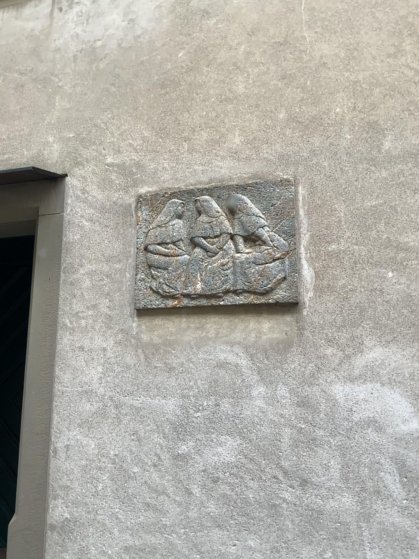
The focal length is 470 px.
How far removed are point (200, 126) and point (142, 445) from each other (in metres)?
1.56

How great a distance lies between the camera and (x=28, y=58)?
2.75m

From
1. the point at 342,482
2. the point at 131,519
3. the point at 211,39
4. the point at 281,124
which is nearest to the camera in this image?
the point at 342,482

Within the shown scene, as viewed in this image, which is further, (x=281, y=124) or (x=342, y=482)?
(x=281, y=124)

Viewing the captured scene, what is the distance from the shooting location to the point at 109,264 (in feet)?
7.60

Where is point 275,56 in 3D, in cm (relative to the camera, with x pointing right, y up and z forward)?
(33, 108, 232)

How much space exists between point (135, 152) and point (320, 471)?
1.74m

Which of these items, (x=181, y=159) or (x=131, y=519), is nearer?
(x=131, y=519)

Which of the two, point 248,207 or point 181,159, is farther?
point 181,159

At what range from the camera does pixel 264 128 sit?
2.26 meters

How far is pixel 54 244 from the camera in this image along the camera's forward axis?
241cm

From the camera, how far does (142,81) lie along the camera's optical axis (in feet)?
8.21

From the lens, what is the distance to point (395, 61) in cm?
215

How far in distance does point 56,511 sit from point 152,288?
1.11 metres

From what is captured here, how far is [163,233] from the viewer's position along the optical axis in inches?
88.5

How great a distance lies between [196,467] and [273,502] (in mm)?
348

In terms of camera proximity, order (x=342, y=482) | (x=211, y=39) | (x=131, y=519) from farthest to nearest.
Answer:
(x=211, y=39)
(x=131, y=519)
(x=342, y=482)

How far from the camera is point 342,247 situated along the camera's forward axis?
2047 millimetres

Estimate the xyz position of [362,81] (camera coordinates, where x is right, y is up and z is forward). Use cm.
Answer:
(72, 90, 218)

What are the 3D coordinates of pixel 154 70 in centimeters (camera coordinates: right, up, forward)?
(-29, 109, 249)

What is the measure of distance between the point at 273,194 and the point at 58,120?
1.31 m

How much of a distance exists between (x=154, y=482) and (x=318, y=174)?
5.13ft

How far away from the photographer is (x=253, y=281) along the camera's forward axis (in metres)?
2.09
